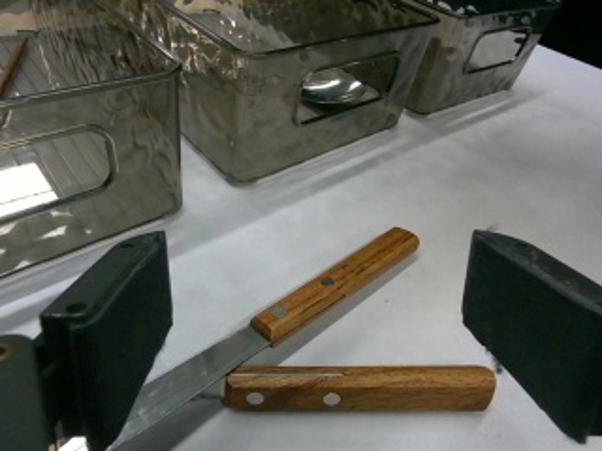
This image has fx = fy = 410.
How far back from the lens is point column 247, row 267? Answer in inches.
7.5 in.

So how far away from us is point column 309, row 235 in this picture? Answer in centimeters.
21.3 cm.

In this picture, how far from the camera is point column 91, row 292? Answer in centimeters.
7.0 cm.

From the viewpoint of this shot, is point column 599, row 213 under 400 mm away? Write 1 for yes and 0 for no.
1

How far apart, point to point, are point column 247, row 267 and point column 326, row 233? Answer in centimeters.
4.8 cm.

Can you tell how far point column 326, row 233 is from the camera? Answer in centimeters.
21.5 cm.

